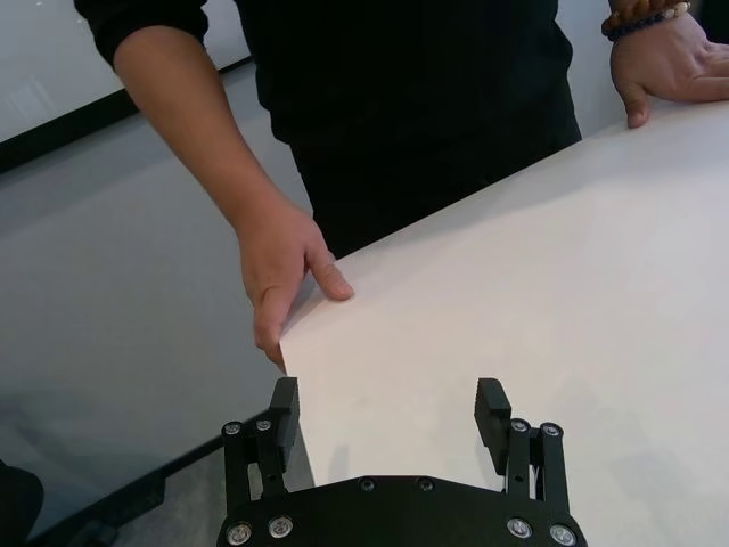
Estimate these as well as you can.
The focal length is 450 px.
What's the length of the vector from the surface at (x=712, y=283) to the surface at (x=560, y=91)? 0.325 m.
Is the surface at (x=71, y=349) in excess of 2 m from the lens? No.
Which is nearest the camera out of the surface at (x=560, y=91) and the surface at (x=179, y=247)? The surface at (x=560, y=91).
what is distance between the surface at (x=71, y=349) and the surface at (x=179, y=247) 0.416 m.
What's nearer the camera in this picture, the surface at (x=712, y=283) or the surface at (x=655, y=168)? The surface at (x=712, y=283).
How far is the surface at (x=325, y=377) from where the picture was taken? 0.308 m.
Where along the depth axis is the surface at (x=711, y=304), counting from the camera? 0.234 m.
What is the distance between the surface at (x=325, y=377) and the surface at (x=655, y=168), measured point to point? 0.325 m.
